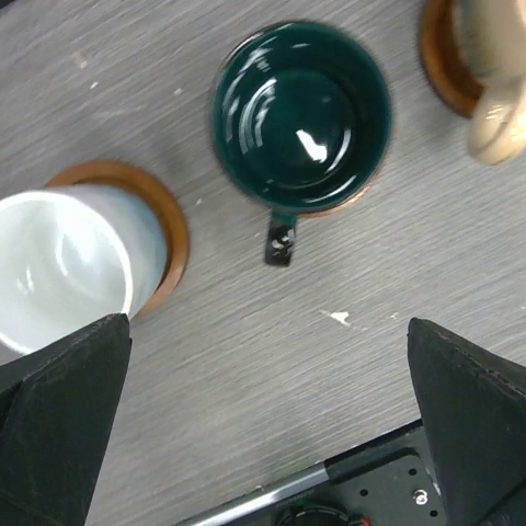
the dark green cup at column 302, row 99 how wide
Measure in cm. About 8.5 cm.
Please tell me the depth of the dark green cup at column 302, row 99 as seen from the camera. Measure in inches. About 11.7 in.
